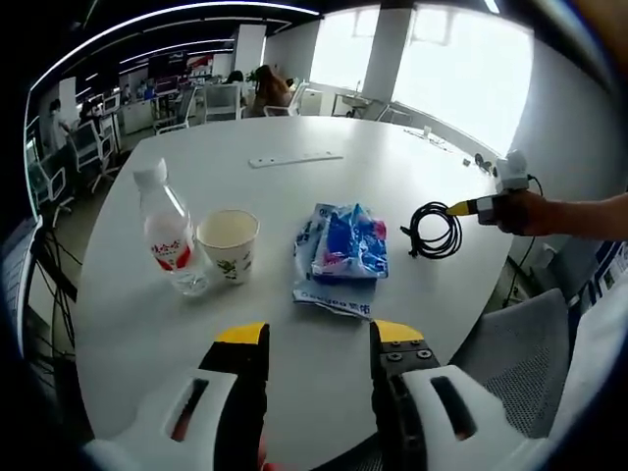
Let me know whether the point at <316, 148> is farther from the camera than 300 mm. Return JSON.
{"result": true}
please estimate depth for the point at <402, 94>
(in mm) Return JSON.
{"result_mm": 2276}
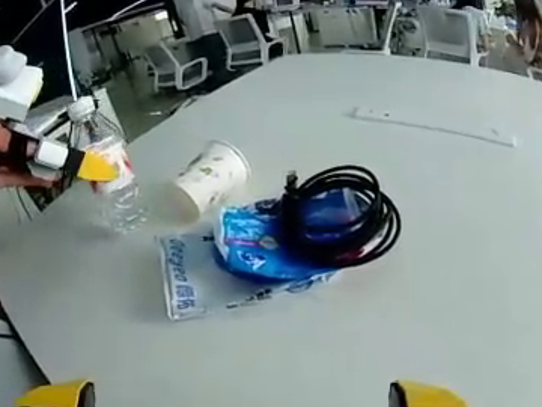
Let me know whether the point at <235, 128> is farther from the camera than 1000 mm. Return JSON.
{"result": false}
please estimate depth for the point at <450, 300>
(in mm) Return JSON.
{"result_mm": 218}
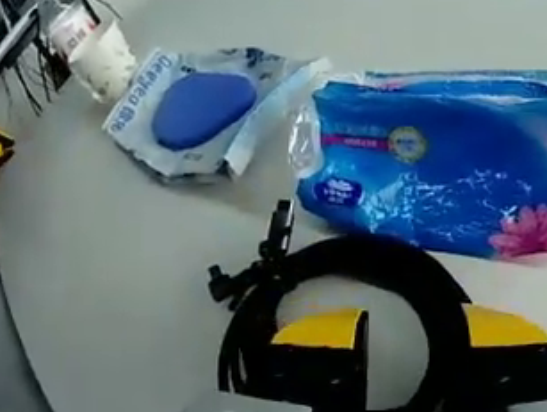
Let me know whether the point at <262, 143> is farther from the camera than 100 mm. Return JSON.
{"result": true}
please estimate depth for the point at <321, 186>
(in mm) Return JSON.
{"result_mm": 172}
